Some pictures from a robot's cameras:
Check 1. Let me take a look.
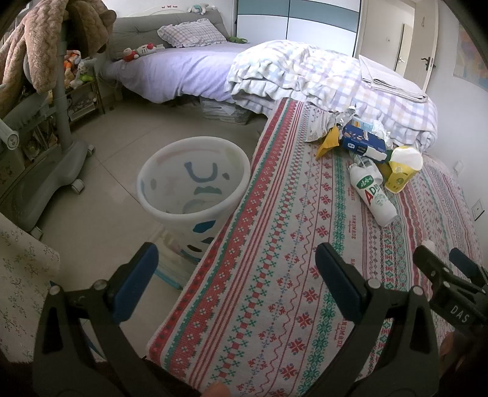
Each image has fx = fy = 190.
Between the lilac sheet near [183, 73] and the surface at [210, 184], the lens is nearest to the surface at [210, 184].
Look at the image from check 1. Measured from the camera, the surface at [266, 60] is 437 millimeters away.
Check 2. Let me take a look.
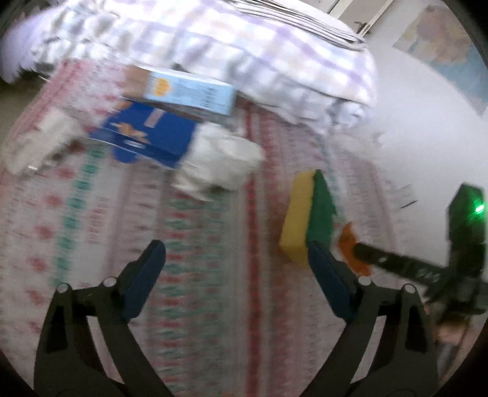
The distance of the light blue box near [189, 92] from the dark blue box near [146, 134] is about 62 millimeters.
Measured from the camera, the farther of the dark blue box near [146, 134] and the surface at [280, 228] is the surface at [280, 228].
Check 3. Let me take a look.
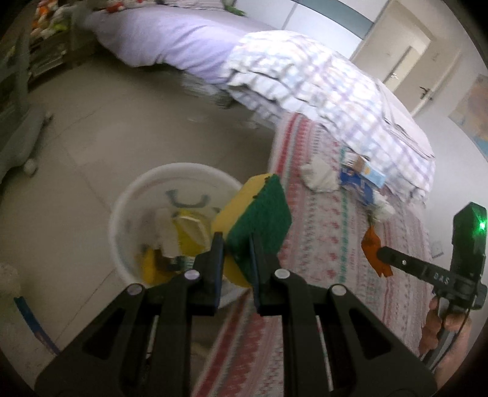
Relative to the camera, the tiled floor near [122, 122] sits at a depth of 607 millimeters.
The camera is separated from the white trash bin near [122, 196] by 195 millimeters.
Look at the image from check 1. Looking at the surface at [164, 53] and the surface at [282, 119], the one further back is the surface at [164, 53].
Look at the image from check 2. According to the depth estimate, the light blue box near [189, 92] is 164 millimeters from the camera.
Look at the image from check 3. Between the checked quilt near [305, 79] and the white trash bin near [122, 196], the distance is 440 millimeters.
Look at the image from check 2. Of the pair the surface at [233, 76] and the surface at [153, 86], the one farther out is the surface at [233, 76].
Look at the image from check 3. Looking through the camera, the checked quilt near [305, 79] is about 367 millimeters away.
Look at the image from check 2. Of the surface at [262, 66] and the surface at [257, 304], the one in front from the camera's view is the surface at [257, 304].
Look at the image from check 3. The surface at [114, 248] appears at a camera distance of 163 millimeters.
